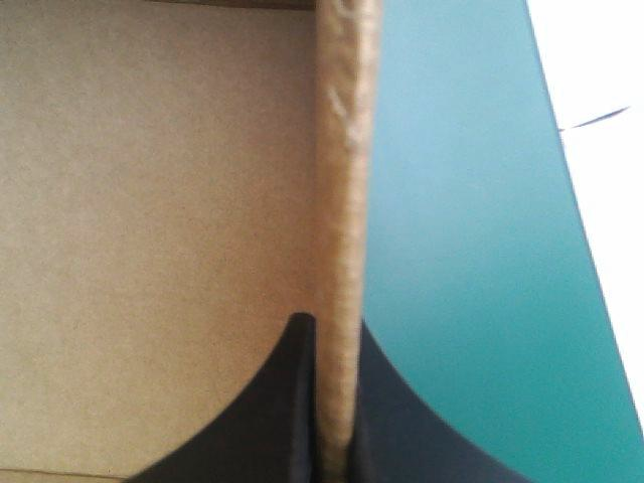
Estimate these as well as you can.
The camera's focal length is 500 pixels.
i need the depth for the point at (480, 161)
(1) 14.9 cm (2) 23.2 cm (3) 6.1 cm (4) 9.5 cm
2
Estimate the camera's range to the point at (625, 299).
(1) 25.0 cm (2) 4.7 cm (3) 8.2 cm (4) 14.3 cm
1
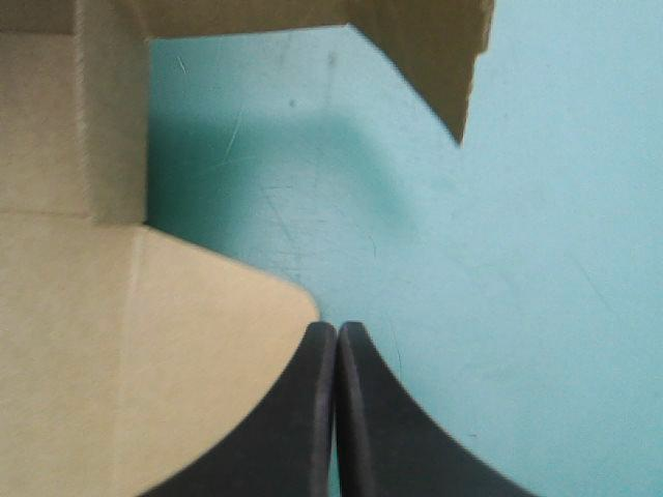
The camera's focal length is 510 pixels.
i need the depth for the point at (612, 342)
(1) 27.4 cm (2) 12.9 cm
1
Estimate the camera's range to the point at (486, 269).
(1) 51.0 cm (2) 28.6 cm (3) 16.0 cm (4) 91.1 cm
2
